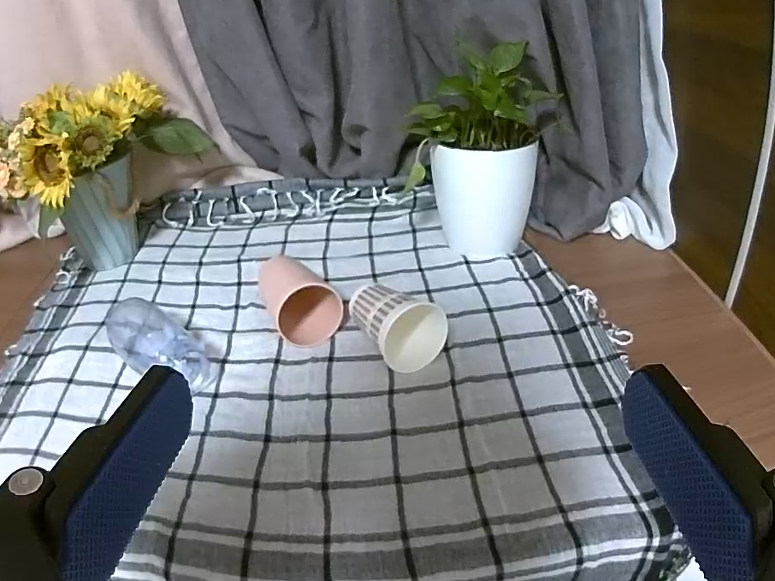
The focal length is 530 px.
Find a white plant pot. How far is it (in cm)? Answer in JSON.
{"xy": [481, 189], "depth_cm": 64.7}
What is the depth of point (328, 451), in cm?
41.8
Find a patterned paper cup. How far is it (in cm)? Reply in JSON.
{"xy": [409, 327], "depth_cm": 50.1}
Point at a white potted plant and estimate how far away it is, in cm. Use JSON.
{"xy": [481, 135], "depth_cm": 66.9}
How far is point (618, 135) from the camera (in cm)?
67.1
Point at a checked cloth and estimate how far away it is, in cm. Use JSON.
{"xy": [338, 501], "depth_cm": 37.1}
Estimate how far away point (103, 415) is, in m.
0.44
